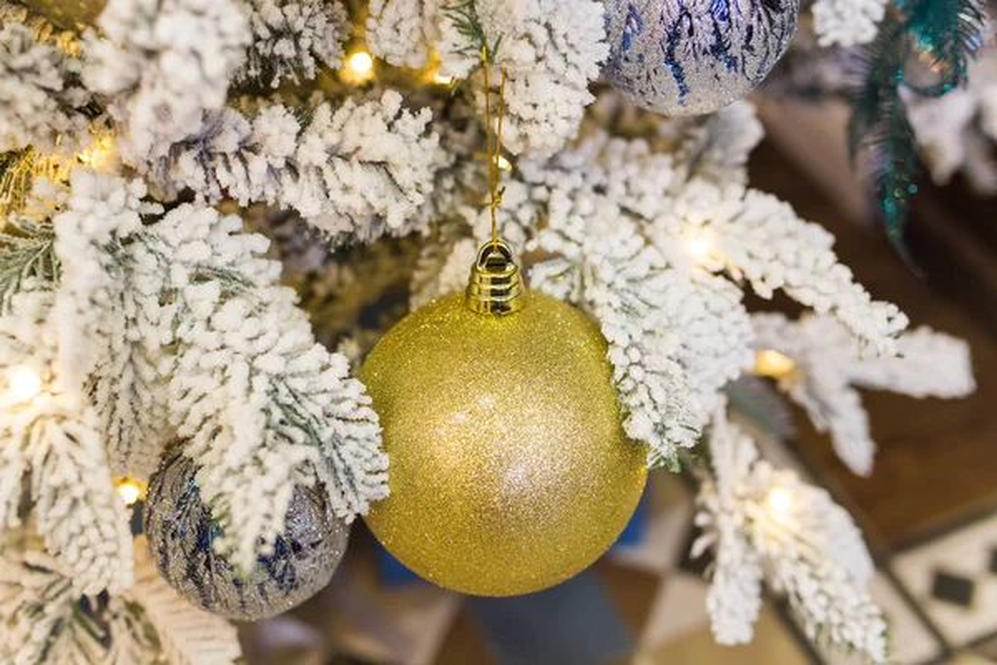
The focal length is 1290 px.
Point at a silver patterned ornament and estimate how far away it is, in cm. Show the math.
Location: (215, 571)
Edge pixels: (145, 521), (331, 574)
Size in pixels = √((331 − 145)² + (574 − 521)²) = 193 px
Actual size ≈ 5.7 cm
Depth = focal length × actual size ÷ size in pixels = 1290 × 5.7 ÷ 193 = 38.1 cm
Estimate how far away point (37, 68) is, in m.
0.327
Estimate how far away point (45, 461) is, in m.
0.330
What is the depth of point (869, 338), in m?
0.391
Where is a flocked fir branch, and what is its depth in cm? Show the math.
Location: (677, 268)
Edge pixels: (517, 172), (893, 351)
Size in pixels = √((893 − 517)² + (351 − 172)²) = 416 px
Actual size ≈ 12.9 cm
Depth = focal length × actual size ÷ size in pixels = 1290 × 12.9 ÷ 416 = 40.0 cm
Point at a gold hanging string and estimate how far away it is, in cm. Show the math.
Location: (494, 143)
Edge pixels: (487, 47), (497, 243)
Size in pixels = √((497 − 487)² + (243 − 47)²) = 196 px
Actual size ≈ 6.3 cm
Depth = focal length × actual size ÷ size in pixels = 1290 × 6.3 ÷ 196 = 41.5 cm
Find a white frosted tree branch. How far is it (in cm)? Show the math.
Location: (228, 359)
Edge pixels: (85, 170), (341, 516)
Size in pixels = √((341 − 85)² + (516 − 170)²) = 430 px
Actual size ≈ 11.4 cm
Depth = focal length × actual size ÷ size in pixels = 1290 × 11.4 ÷ 430 = 34.2 cm
